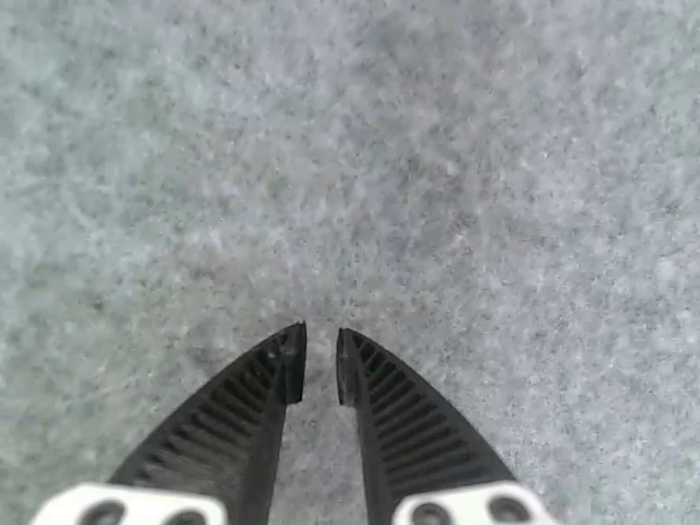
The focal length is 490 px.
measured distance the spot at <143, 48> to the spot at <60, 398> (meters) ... 0.09
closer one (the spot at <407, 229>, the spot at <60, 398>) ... spot at <60, 398>
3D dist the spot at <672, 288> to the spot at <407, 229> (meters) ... 0.10
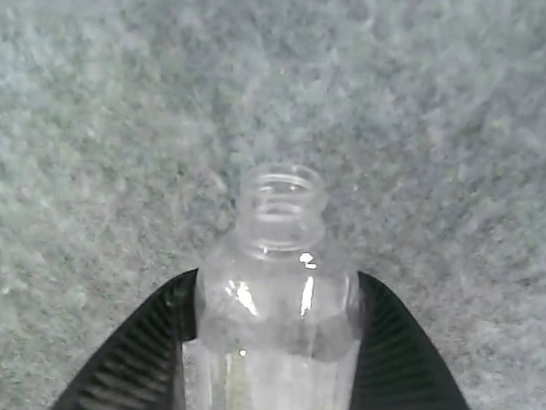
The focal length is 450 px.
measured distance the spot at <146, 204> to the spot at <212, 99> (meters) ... 0.04
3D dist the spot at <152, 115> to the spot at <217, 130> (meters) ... 0.02
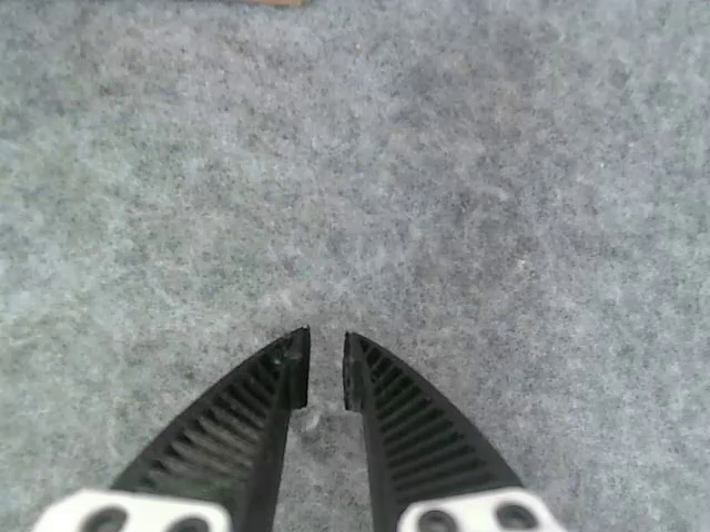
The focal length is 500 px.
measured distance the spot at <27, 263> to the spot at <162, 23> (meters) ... 0.07
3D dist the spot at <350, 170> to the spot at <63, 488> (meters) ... 0.11
